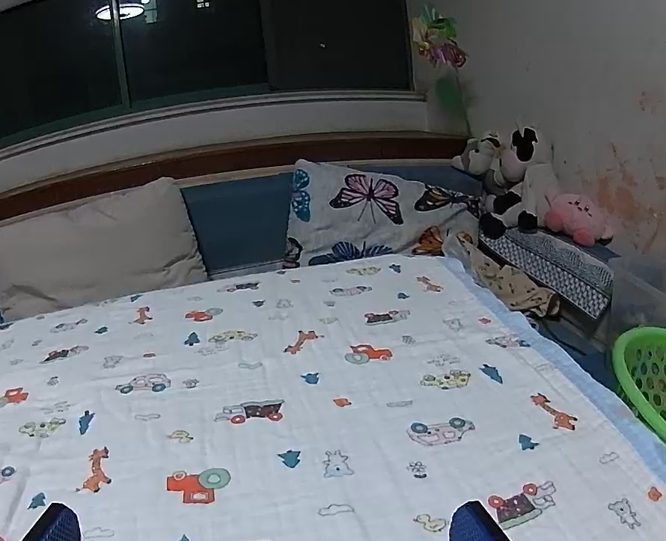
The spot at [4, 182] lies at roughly 5 ft from the camera.
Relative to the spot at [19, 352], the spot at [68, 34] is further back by 4 ft.
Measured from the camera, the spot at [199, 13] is 6 ft away.
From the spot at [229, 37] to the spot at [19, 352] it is 6 ft.
